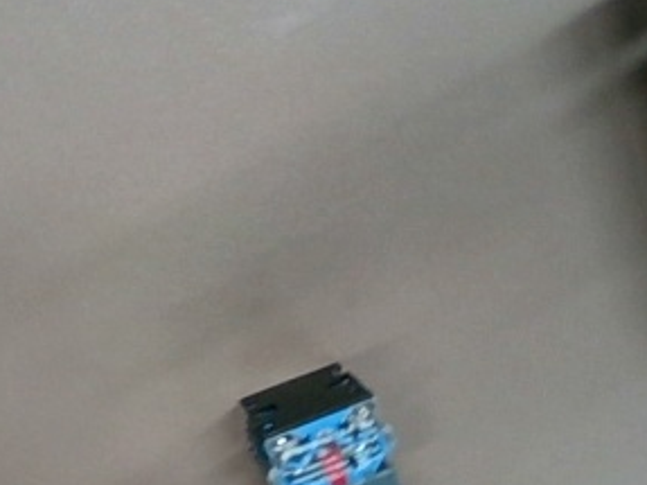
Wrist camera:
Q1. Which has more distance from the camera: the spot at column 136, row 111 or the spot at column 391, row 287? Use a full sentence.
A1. When the spot at column 391, row 287 and the spot at column 136, row 111 are compared by camera distance, the farther is the spot at column 391, row 287.

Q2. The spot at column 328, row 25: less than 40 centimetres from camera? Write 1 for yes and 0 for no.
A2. 1

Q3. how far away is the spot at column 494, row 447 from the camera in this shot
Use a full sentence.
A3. Relative to the camera, the spot at column 494, row 447 sits at a depth of 29.4 centimetres.

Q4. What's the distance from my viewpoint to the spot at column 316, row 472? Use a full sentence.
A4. The scene depth at the spot at column 316, row 472 is 24.2 centimetres.

